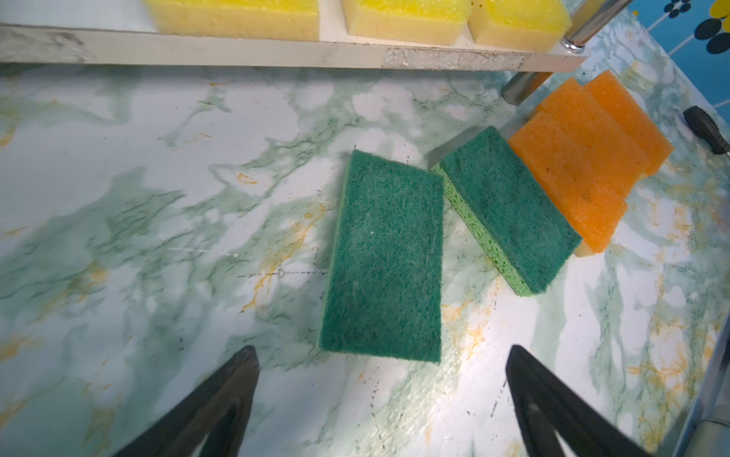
Seen from the camera, in which direction would pushing the orange sponge at pixel [607, 89] sideways first bring it nearer to the green sponge at pixel [381, 318]: left or right?
[A] right
[B] left
[B]

To nudge the yellow sponge at pixel [267, 19] with the gripper, which way should the gripper head, left or right, from the camera's view?
[A] right
[B] left
[B]

If the true camera distance of the yellow sponge at pixel [267, 19] were mistakenly recorded as the distance of the orange sponge at pixel [607, 89], would the recorded value for the orange sponge at pixel [607, 89] be too low or too high?
[A] too low
[B] too high
[A]

If the arm is centered on the orange sponge at pixel [607, 89] and needs to be centered on the yellow sponge at pixel [267, 19], does it move left or right in the camera view?
[A] right
[B] left
[B]

If the image is read out row by row starting from the top, is the yellow sponge at pixel [267, 19] reached before the green sponge at pixel [381, 318]?
[A] yes
[B] no
[A]

Assuming they are the same real size, which would fill less of this camera's frame, the yellow sponge at pixel [267, 19] or the orange sponge at pixel [607, 89]?
[A] the yellow sponge
[B] the orange sponge
[B]

